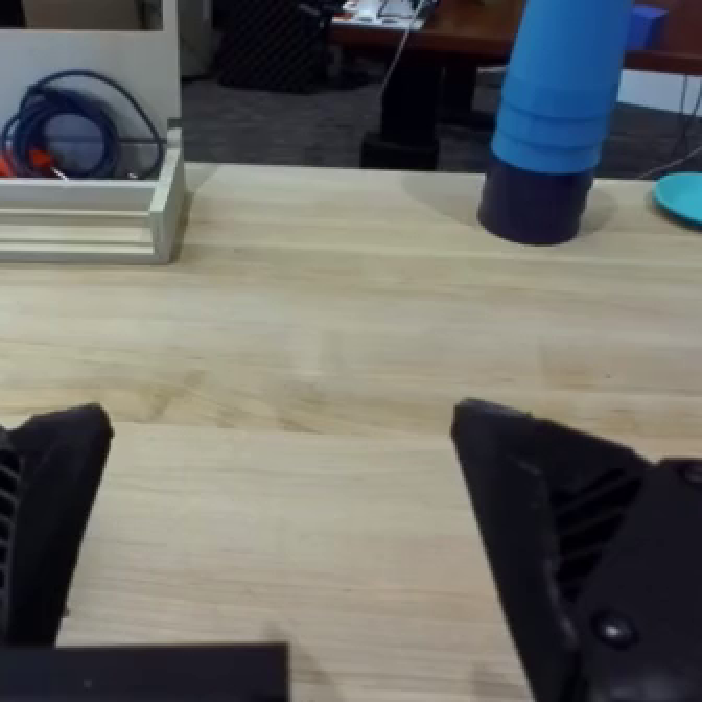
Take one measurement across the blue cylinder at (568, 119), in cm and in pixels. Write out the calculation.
Actual size ≈ 6.9 cm
Endpoints: (501, 107), (607, 127)
Apparent size = sqrt((607 - 501)^2 + (127 - 107)^2) = 108 px
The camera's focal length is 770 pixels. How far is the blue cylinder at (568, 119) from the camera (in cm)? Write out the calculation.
Distance from the camera = focal length * actual size / apparent size = 770 * 6.9 / 108 = 49.2 cm
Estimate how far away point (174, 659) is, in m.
0.098
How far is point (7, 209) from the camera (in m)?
0.527
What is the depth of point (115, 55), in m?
0.542
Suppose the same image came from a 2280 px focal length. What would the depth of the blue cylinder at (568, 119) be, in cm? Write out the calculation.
Distance from the camera = focal length * actual size / apparent size = 2280 * 6.9 / 108 = 145.7 cm
